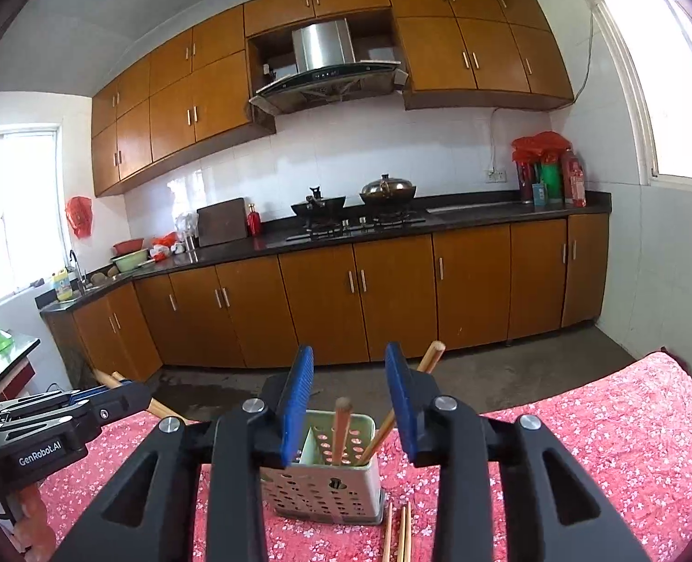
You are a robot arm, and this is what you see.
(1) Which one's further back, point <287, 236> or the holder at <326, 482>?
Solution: Looks like point <287, 236>.
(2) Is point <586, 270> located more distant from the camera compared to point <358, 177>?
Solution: No
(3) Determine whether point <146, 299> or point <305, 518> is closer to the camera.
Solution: Point <305, 518>.
